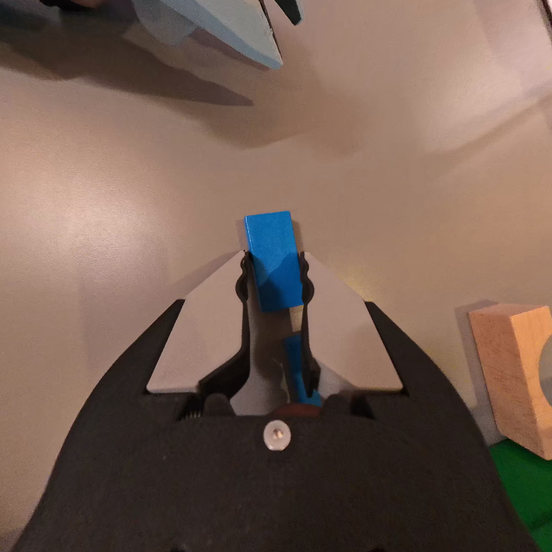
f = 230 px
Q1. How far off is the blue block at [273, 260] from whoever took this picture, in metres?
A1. 0.144 metres

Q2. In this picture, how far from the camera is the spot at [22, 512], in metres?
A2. 0.135 metres

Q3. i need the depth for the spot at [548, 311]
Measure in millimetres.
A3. 147 millimetres

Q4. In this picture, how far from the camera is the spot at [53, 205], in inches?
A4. 5.7 inches

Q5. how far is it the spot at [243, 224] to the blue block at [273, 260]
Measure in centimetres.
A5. 3.6 centimetres

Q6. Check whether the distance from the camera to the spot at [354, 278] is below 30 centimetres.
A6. yes

